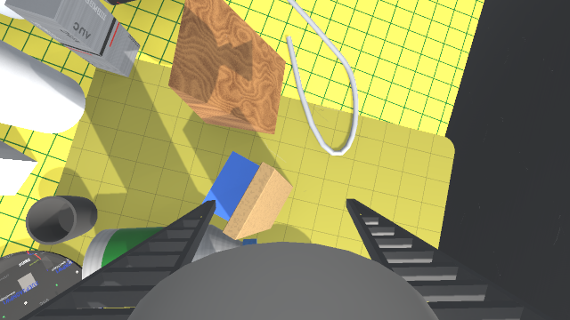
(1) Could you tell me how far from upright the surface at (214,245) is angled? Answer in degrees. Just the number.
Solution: 44
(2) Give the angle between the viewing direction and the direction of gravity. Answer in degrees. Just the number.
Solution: 6
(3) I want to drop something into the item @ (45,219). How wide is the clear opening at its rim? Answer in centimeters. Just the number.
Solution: 4.0
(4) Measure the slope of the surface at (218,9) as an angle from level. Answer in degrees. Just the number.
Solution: 57
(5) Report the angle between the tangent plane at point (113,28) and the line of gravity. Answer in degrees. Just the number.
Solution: 0
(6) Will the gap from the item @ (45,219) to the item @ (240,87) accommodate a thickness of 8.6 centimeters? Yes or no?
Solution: Yes
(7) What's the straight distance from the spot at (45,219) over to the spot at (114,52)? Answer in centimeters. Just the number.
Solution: 17.9
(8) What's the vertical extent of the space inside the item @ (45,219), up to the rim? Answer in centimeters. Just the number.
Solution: 3.3
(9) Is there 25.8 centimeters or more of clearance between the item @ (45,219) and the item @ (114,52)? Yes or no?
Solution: No
